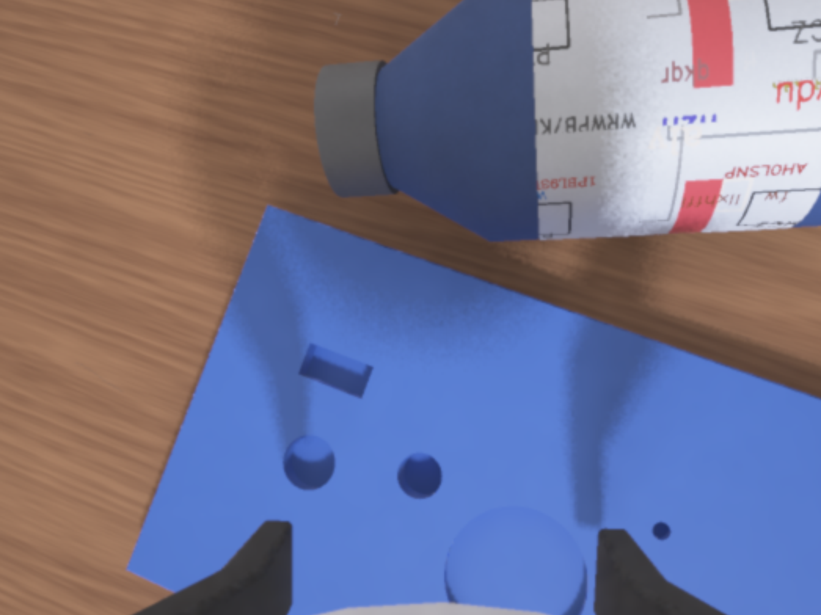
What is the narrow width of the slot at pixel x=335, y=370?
0.9 centimetres
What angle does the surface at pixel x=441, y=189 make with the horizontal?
65 degrees
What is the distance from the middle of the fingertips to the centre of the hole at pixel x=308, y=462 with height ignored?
4.3 centimetres
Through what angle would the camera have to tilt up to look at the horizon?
76 degrees
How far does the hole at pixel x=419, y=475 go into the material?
0.8 centimetres
